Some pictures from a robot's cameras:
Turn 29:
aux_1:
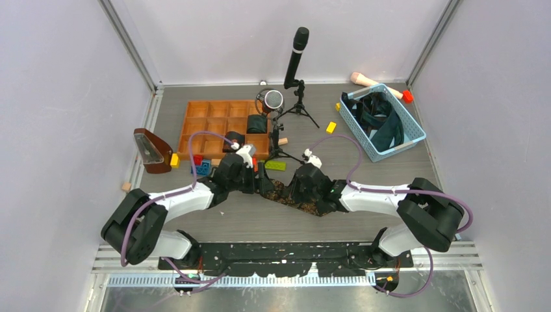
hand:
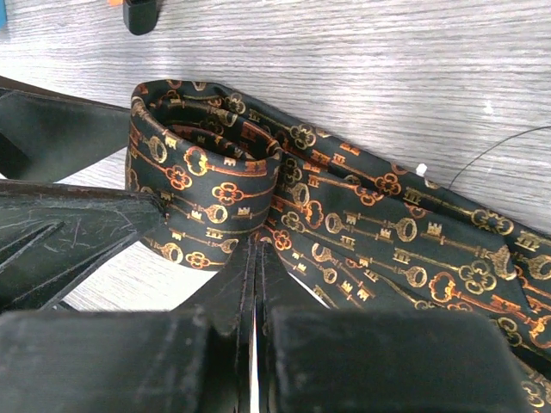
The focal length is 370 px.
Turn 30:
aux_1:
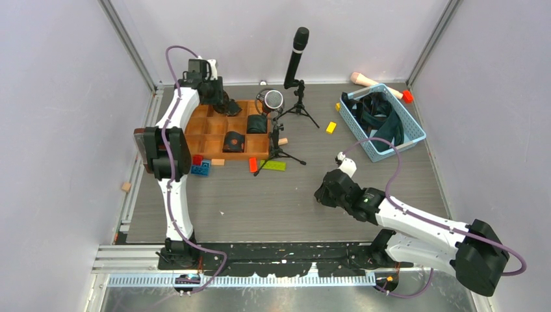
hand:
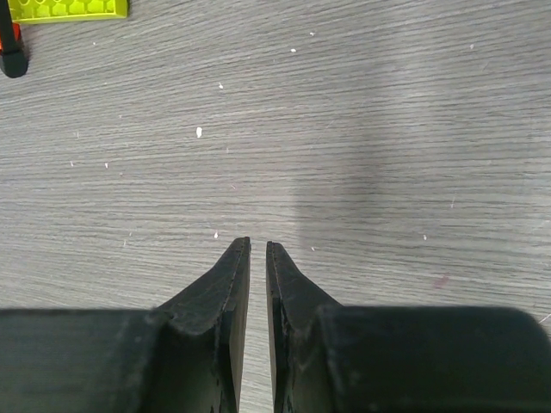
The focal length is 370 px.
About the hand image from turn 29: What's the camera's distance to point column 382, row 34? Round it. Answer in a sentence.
Point column 382, row 34 appears at a camera distance of 14 centimetres.
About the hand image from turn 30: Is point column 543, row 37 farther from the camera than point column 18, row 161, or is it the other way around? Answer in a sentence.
Of point column 543, row 37 and point column 18, row 161, the more distant from the viewpoint is point column 18, row 161.
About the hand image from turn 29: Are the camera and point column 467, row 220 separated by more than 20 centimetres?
No
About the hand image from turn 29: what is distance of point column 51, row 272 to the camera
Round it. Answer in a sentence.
Judging by eye, point column 51, row 272 is 14 centimetres from the camera.
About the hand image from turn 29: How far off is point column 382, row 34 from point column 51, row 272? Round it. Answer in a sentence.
The direct distance between point column 51, row 272 and point column 382, row 34 works out to 15 centimetres.
